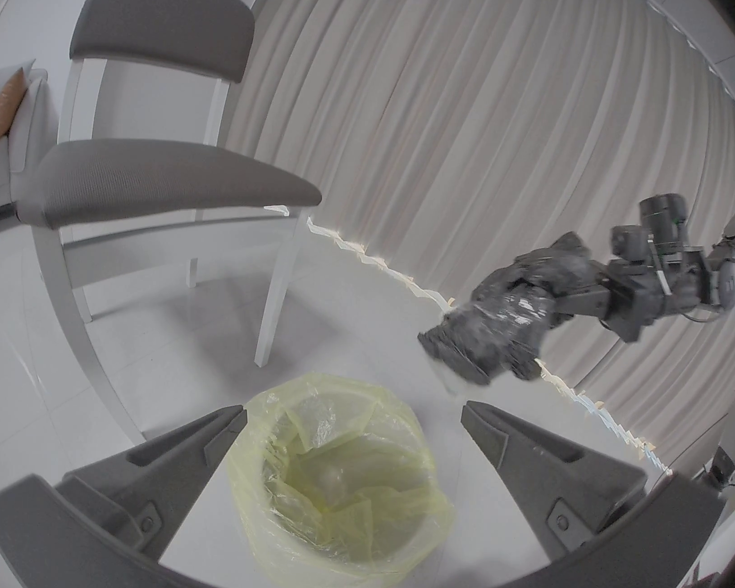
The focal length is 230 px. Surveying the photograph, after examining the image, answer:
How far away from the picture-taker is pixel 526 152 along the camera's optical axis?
95.9 centimetres

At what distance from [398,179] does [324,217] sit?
547 mm

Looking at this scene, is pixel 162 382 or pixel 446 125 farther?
pixel 446 125

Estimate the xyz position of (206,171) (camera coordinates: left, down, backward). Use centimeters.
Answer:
(18.6, -14.5, -21.6)

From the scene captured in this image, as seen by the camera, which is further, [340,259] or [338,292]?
[340,259]

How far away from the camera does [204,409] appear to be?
0.39m

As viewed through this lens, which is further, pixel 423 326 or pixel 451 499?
pixel 423 326

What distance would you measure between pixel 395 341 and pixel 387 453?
59.6cm

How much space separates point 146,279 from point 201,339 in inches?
12.65

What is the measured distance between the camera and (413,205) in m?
1.26

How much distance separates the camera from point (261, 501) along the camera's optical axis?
0.516ft

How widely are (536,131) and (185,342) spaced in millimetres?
1696

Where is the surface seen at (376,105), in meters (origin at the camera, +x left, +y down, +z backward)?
(-0.073, -1.103, -1.142)

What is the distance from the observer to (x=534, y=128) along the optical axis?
2.961ft

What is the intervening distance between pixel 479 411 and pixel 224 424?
9.6 centimetres

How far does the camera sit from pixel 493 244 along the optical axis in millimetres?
1150

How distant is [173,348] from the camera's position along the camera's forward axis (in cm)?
45.1

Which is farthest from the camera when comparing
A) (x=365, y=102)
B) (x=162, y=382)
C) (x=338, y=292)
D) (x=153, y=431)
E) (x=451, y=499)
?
(x=365, y=102)

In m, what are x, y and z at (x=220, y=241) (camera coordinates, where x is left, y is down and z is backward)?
(0.181, -0.065, -0.253)

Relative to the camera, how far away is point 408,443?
298mm

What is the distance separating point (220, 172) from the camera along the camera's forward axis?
9.03 inches

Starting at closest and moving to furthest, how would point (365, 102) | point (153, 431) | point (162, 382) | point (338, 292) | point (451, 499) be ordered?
point (153, 431)
point (162, 382)
point (451, 499)
point (338, 292)
point (365, 102)

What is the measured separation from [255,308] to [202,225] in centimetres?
53.0
